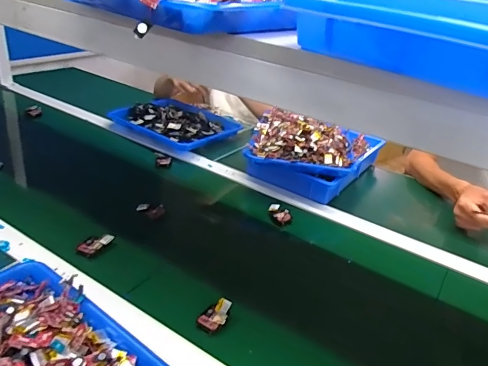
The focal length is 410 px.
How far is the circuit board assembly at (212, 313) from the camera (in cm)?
59.2
